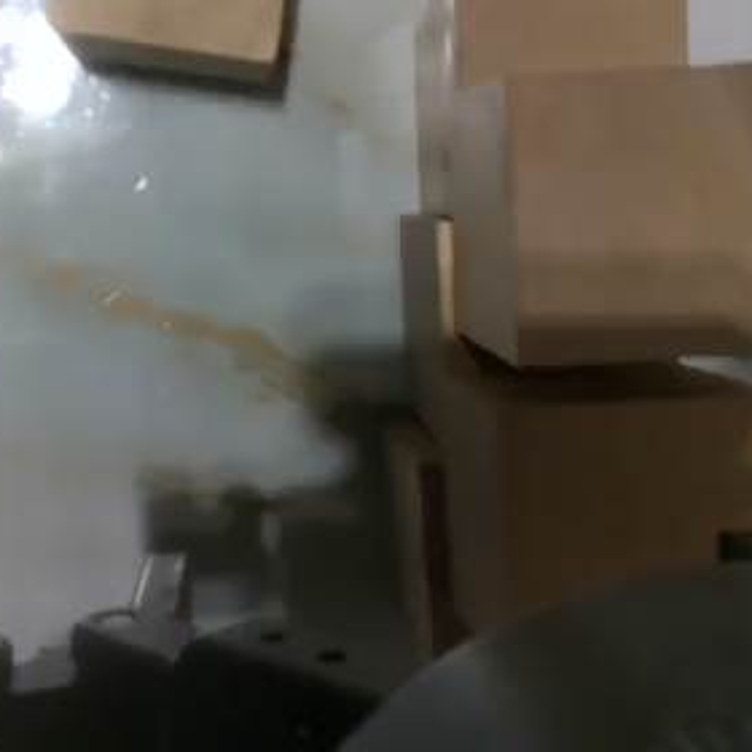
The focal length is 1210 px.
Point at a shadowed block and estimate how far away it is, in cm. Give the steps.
Pixel: (627, 170)
Edges: (621, 69), (635, 362)
Span in the image = sqrt((635 - 621)^2 + (362 - 69)^2) = 293 px
True span: about 5.9 cm
Distance = focal length * true span / span in the image = 1210 * 5.9 / 293 = 24.4 cm
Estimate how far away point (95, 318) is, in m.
0.360
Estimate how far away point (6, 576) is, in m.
0.364
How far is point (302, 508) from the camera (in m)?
0.368
